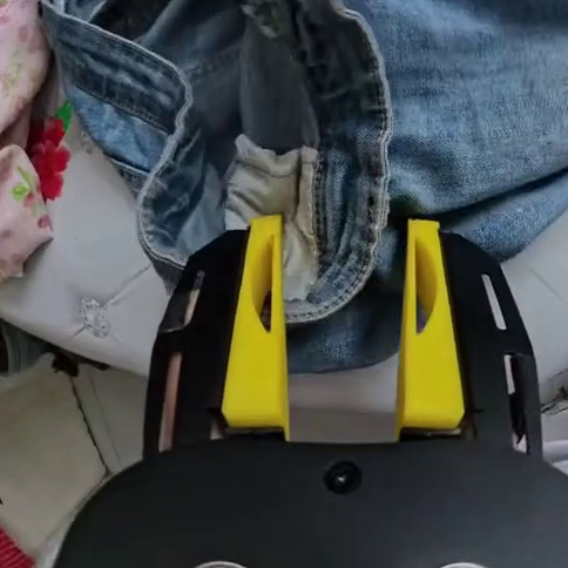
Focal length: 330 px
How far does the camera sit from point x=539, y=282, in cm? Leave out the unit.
19.9
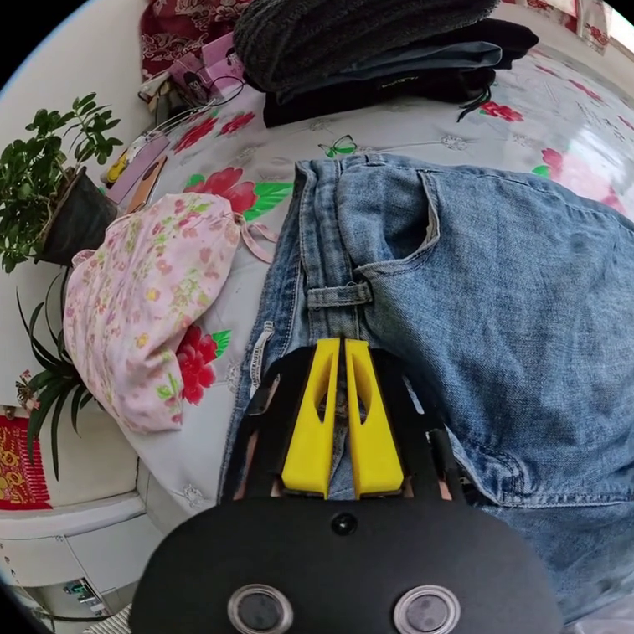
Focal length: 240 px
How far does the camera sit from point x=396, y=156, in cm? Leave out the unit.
22.2
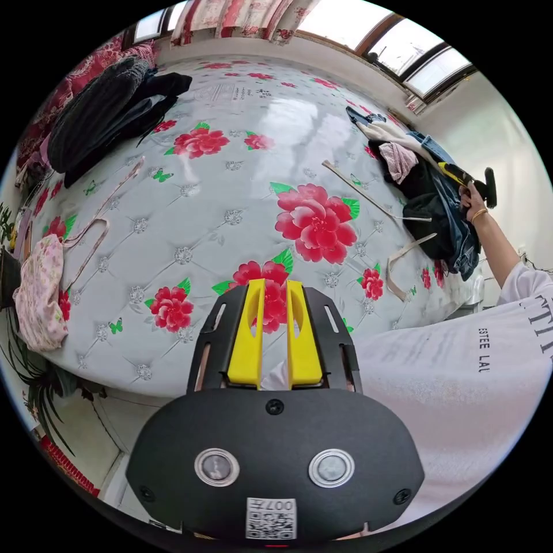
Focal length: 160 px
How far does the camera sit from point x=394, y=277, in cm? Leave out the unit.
46.3
